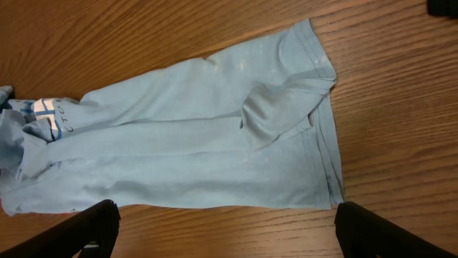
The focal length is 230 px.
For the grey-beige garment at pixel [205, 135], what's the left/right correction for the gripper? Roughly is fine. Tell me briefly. Looks like 29 mm to the left.
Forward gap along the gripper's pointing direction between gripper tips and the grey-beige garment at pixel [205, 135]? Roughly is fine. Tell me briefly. The grey-beige garment at pixel [205, 135] is 202 mm ahead.
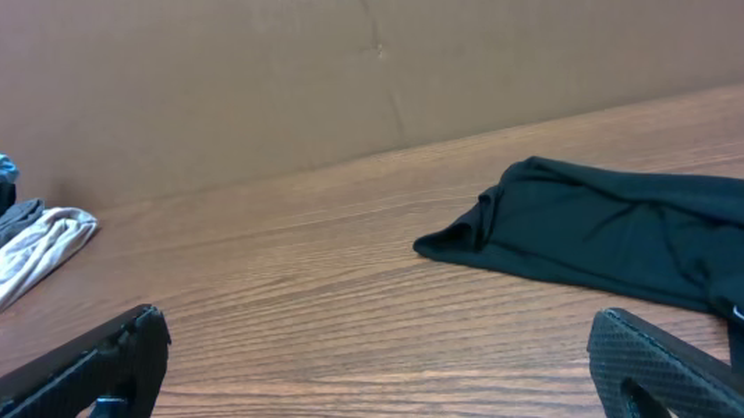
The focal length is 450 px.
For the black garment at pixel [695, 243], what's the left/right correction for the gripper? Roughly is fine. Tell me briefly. Looks like 218 mm to the right.
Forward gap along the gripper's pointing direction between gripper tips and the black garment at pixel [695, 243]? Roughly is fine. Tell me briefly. The black garment at pixel [695, 243] is 189 mm ahead.
